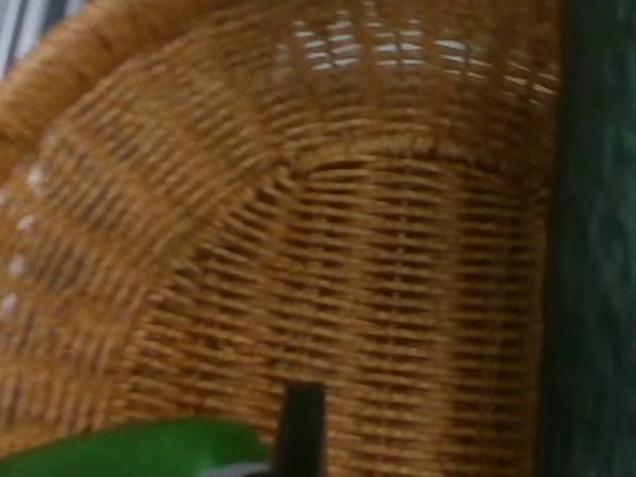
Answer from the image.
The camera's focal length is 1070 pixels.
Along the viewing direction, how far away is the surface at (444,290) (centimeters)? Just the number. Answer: 33.0
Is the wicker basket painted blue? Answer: No, the wicker is a golden brown.
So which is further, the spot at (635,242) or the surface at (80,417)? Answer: surface at (80,417)
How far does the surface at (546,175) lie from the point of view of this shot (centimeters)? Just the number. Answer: 33.4
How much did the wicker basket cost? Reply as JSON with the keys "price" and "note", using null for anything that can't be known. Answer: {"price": null, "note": "The photo doesn't show what the basket cost."}
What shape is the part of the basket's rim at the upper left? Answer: A rounded curve
